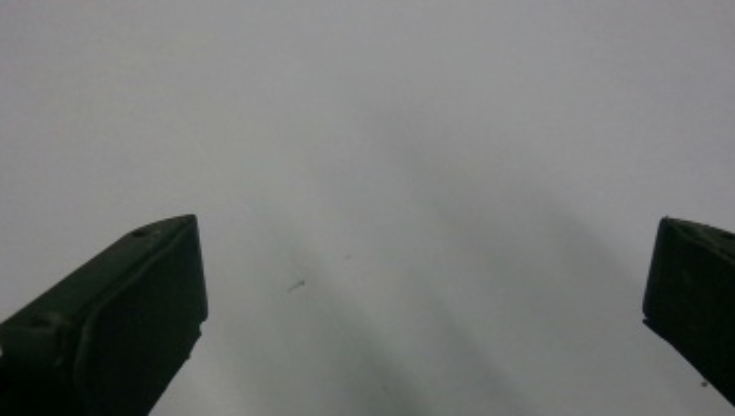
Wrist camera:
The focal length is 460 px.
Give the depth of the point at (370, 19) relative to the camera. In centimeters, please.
The depth of the point at (370, 19) is 19.8 centimetres.
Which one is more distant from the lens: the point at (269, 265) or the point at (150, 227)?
Measured from the camera, the farther of the point at (269, 265) and the point at (150, 227) is the point at (269, 265).
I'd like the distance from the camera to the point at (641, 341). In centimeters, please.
Looking through the camera, the point at (641, 341) is about 13.8 centimetres away.
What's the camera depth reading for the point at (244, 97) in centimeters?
As far as I can tell, the point at (244, 97) is 18.3 centimetres from the camera.
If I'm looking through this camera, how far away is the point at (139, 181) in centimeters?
The range from the camera to the point at (139, 181) is 16.8 centimetres.
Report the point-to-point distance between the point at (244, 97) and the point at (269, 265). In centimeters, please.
A straight line from the point at (244, 97) to the point at (269, 265) would be 7.1 centimetres long.
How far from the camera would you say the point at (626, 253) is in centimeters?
The estimated depth of the point at (626, 253) from the camera is 15.0 centimetres.
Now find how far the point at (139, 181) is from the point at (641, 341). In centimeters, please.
In the real scene, the point at (641, 341) and the point at (139, 181) are separated by 17.8 centimetres, point to point.
